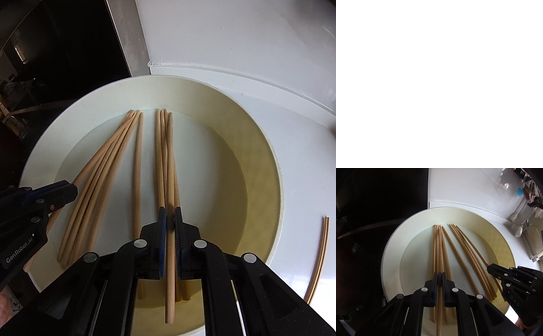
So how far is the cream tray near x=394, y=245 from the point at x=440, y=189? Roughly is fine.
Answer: Approximately 25 centimeters.
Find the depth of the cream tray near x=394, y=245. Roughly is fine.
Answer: Approximately 13 centimeters.
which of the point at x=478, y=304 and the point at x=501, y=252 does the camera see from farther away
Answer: The point at x=501, y=252.
